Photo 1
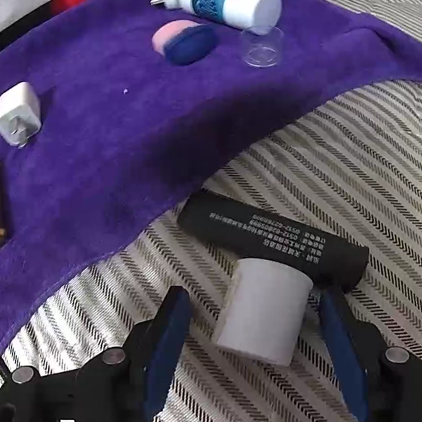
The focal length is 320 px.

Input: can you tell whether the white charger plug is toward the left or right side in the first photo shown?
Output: left
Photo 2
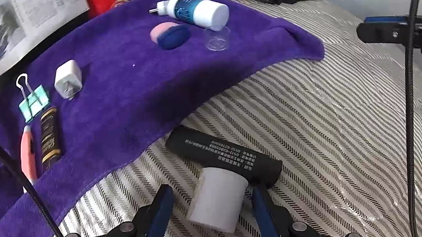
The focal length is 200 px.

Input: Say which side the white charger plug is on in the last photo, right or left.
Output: left
